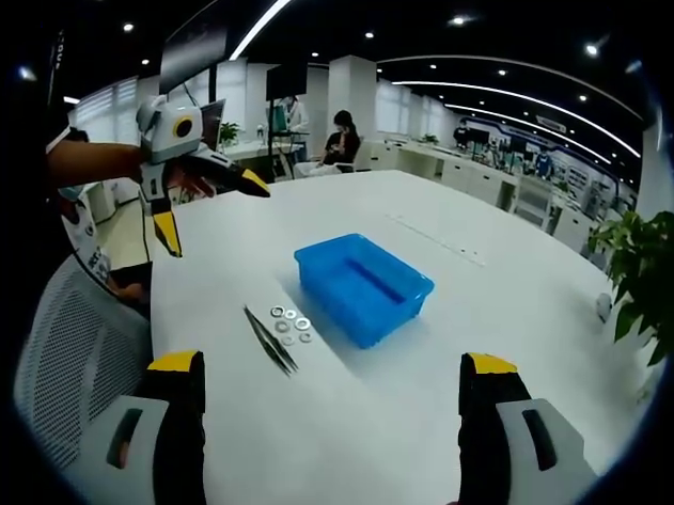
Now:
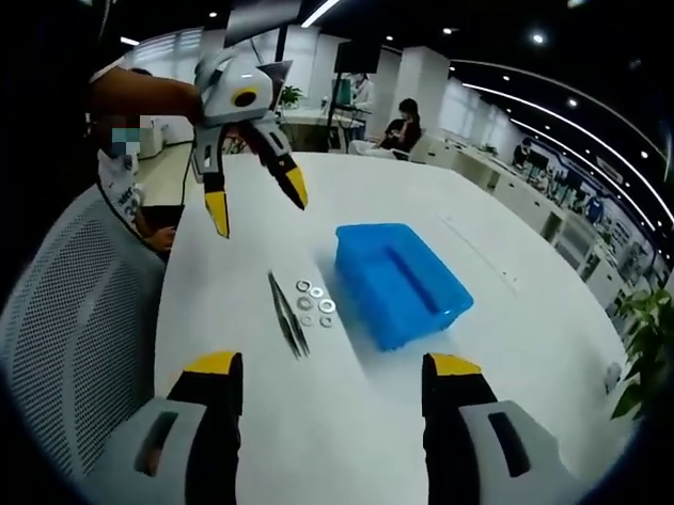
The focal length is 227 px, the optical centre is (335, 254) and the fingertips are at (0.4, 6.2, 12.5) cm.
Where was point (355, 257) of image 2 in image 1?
[317, 275]
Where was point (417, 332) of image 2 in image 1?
[390, 325]
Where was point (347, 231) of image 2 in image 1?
[305, 253]
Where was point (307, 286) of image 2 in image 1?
[280, 311]
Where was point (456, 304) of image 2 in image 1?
[420, 292]
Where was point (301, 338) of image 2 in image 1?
[287, 357]
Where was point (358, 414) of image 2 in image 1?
[356, 411]
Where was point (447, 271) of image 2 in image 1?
[403, 265]
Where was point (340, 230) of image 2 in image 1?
[297, 253]
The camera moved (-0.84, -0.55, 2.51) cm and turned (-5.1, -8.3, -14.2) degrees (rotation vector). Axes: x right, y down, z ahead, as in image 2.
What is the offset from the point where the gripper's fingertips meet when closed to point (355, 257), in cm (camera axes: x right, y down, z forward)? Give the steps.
Same point in image 1: (317, 275)
Lens distortion: small
Without the rotation = (317, 275) rotated by (5.1, 8.3, 14.2) degrees = (348, 254)
Parallax in x = 348 - 355 = -7 px, too small to triangulate
Depth by eye ≈ 26.0 cm
Right of the camera = (x - centre x) · depth / focal length = (355 - 335) · 26.0 / 227 = 2.3 cm
Down from the camera = (y - centre y) · depth / focal length = (257 - 254) · 26.0 / 227 = 0.3 cm
Offset = (right, down, depth) - fingertips = (2.3, 0.3, 26.0) - (0.4, 6.2, 12.5) = (1.9, -5.9, 13.5) cm
Would closing now pinch that exact spot? no
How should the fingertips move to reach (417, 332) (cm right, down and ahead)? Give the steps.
Same point in image 1: (390, 325)
Lens distortion: too large to triangulate
Depth by eye ≈ 20.0 cm
Right of the camera ≈ 7.9 cm
Down from the camera ≈ 7.6 cm
Offset = (right, down, depth) - fingertips = (7.9, 7.6, 20.0) - (0.4, 6.2, 12.5) = (7.5, 1.4, 7.5) cm
Would closing now pinch that exact spot? no
